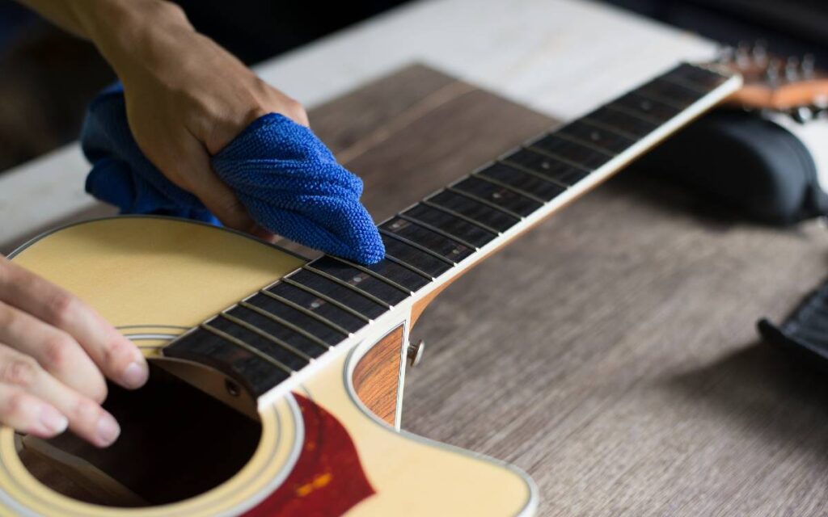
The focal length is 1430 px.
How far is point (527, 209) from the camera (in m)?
0.769
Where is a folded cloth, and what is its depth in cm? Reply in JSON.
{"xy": [254, 176], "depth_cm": 73.3}
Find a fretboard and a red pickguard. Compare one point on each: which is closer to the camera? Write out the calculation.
Fretboard: at (441, 233), depth ≈ 74.9 cm
Red pickguard: at (319, 472), depth ≈ 61.4 cm
Comparison: 61.4 < 74.9
Answer: red pickguard
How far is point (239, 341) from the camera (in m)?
0.664
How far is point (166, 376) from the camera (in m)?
0.690
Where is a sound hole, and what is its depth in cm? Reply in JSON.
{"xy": [149, 447], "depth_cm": 69.4}
